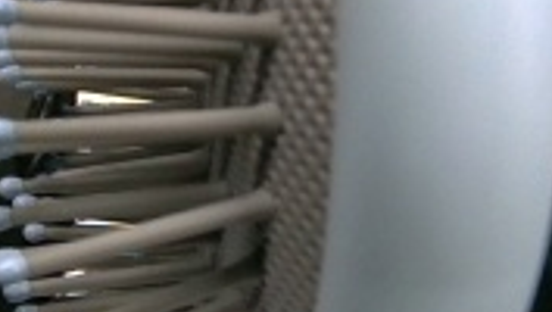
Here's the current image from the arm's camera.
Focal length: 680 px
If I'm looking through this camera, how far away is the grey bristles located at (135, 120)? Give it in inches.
The grey bristles located at (135, 120) sits 2.7 inches from the camera.
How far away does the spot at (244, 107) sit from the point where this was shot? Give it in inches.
Looking through the camera, the spot at (244, 107) is about 2.8 inches away.
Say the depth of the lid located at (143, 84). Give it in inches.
I can't spot any lid.
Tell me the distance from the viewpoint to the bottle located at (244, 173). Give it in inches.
I don't see a bottle.
